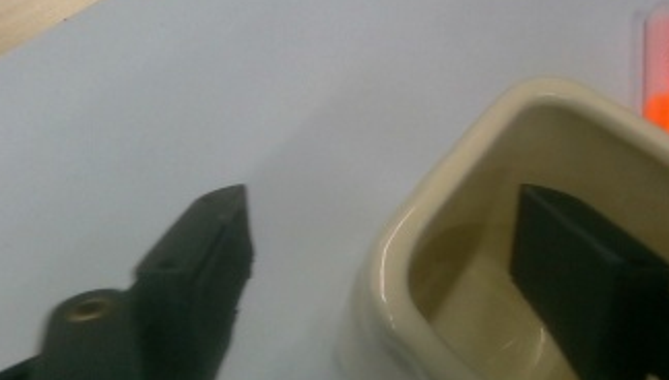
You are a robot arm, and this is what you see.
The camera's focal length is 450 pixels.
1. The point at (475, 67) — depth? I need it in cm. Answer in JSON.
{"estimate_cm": 25.4}
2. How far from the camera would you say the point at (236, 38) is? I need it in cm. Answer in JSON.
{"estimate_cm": 25.0}
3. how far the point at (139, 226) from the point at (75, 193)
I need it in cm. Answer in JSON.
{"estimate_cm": 3.5}
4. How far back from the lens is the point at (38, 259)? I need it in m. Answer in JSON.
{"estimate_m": 0.187}
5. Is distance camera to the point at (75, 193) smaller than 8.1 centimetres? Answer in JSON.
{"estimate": false}
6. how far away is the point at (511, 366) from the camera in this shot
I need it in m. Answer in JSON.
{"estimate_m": 0.180}
